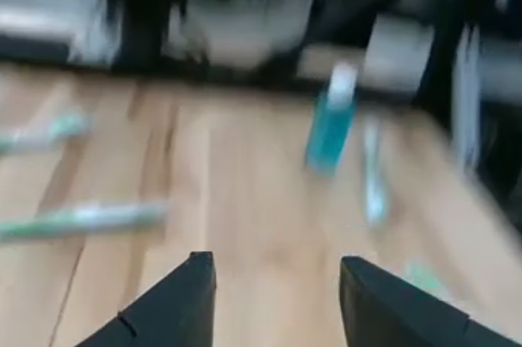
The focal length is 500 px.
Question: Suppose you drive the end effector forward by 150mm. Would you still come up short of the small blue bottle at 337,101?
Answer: yes

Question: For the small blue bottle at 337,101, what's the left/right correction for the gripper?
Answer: right: 8.4cm

